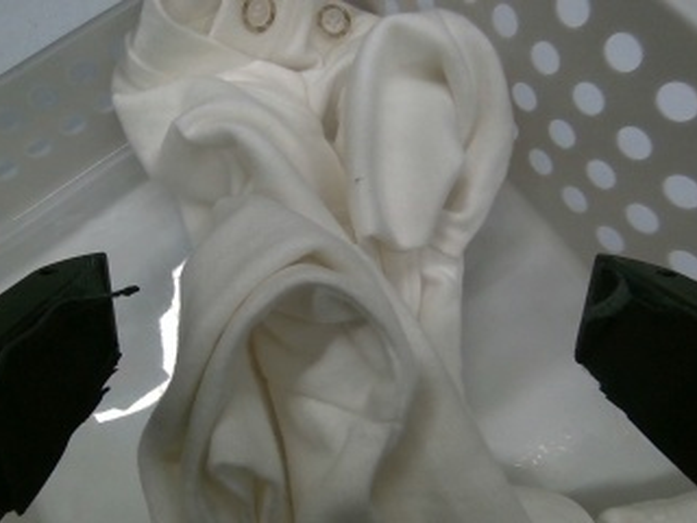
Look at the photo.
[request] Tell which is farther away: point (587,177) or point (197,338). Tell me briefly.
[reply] For point (587,177) versus point (197,338), the deeper object is point (587,177).
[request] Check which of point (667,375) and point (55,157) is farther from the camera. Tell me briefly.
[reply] Of point (667,375) and point (55,157), the more remote from the camera is point (55,157).
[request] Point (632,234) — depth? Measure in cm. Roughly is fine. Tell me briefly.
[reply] From where the picture was taken, point (632,234) is about 13 centimetres away.
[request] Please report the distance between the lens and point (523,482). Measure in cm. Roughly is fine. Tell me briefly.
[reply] From where the picture was taken, point (523,482) is about 14 centimetres away.
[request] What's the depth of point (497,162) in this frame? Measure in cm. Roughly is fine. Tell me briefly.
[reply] Seen from the camera, point (497,162) lies at a depth of 13 centimetres.
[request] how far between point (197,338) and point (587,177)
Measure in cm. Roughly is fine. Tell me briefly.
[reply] Between point (197,338) and point (587,177), the distance is 11 centimetres.
